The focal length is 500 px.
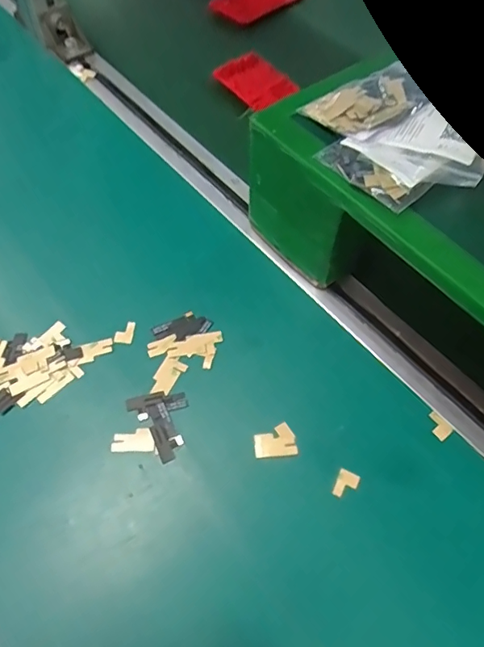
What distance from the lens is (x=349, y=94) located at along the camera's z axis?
1.102 feet

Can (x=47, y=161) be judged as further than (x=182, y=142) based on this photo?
Yes

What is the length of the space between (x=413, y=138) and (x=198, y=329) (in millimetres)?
192

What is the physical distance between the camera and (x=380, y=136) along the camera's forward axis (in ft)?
1.008

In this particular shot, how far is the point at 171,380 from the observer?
35.3cm

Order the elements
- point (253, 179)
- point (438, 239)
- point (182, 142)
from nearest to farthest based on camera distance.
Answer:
point (438, 239) < point (253, 179) < point (182, 142)

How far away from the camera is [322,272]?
0.373m

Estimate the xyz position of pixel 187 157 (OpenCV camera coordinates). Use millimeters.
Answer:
(-50, -152, 462)

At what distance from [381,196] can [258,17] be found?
1.406 ft

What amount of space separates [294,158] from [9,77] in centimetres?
47.9

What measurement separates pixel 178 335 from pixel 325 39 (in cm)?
50.8

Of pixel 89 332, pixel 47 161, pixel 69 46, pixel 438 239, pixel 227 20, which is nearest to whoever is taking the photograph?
pixel 438 239

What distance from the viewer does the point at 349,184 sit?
11.81 inches

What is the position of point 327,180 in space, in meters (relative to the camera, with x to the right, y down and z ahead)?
(0.053, -0.088, 0.307)

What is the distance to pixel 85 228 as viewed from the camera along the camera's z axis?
3.484 ft

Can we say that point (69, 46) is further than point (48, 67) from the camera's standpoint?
No

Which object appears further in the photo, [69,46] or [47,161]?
[47,161]

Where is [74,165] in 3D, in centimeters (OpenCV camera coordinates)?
(-28.8, -27.1, 87.5)

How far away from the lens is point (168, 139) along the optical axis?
0.476 metres

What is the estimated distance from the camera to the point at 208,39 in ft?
2.183

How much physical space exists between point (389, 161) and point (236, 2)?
1.366ft

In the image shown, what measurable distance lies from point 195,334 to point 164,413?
0.207ft

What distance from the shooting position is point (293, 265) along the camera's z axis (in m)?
0.401
